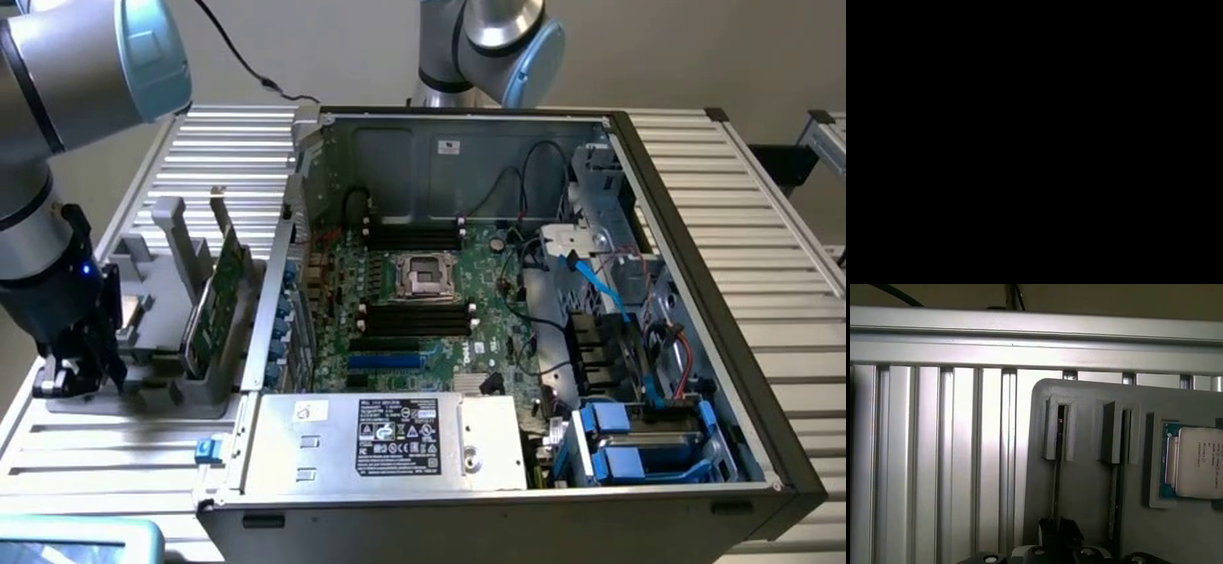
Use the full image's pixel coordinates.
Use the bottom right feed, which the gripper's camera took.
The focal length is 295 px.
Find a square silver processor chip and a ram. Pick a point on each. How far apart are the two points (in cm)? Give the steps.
Square silver processor chip: at (1203, 462), depth ≈ 17.3 cm
Ram: at (1058, 461), depth ≈ 17.2 cm
Difference in the image plane ≈ 8.7 cm
Depth difference = 17.3 - 17.2 = 0.1 cm
Straight-line distance = √(difference in the image plane² + depth difference²) = √(8.7² + 0.1²) = 8.7 cm
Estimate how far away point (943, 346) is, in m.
0.189
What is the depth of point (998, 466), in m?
0.189
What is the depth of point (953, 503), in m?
0.187
